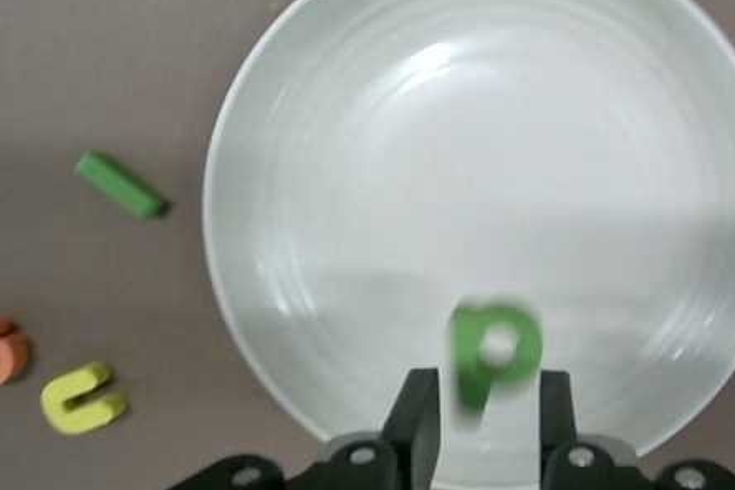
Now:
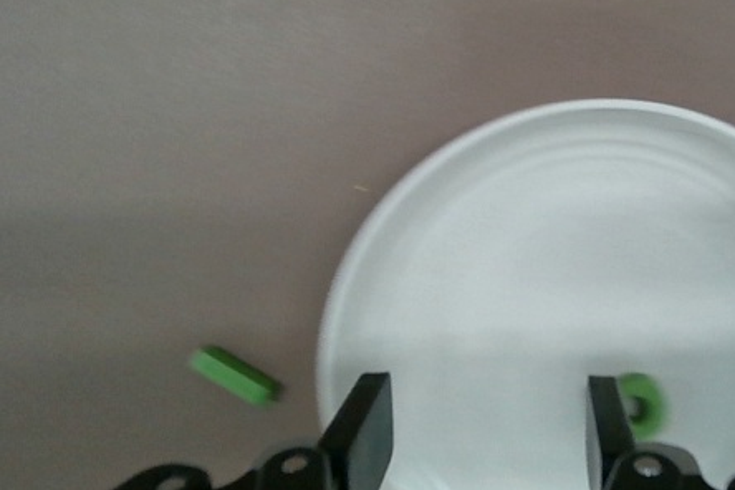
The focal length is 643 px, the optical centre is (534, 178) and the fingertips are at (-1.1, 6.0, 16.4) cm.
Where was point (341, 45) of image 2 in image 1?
out of view
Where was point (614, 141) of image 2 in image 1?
out of view
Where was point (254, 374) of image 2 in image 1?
[142, 188]
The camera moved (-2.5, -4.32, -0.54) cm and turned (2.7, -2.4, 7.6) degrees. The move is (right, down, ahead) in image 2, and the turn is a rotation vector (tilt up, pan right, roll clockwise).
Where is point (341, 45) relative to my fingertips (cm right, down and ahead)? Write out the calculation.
Match in image 1: out of view, so can't triangulate
Depth by eye ≈ 23.9 cm
Right of the camera = (x - centre x) · depth / focal length = (341 - 534) · 23.9 / 643 = -7.2 cm
Down from the camera = (y - centre y) · depth / focal length = (45 - 178) · 23.9 / 643 = -4.9 cm
Offset = (right, down, depth) - fingertips = (-7.2, -4.9, 23.9) - (-1.1, 6.0, 16.4) = (-6.1, -10.9, 7.5) cm
Between the fingers? no
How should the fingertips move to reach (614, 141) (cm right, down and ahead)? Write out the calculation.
Match in image 1: out of view, so can't triangulate
Depth by eye ≈ 22.7 cm
Right of the camera = (x - centre x) · depth / focal length = (614 - 534) · 22.7 / 643 = 2.8 cm
Down from the camera = (y - centre y) · depth / focal length = (141 - 178) · 22.7 / 643 = -1.3 cm
Offset = (right, down, depth) - fingertips = (2.8, -1.3, 22.7) - (-1.1, 6.0, 16.4) = (3.9, -7.3, 6.3) cm
Between the fingers? no
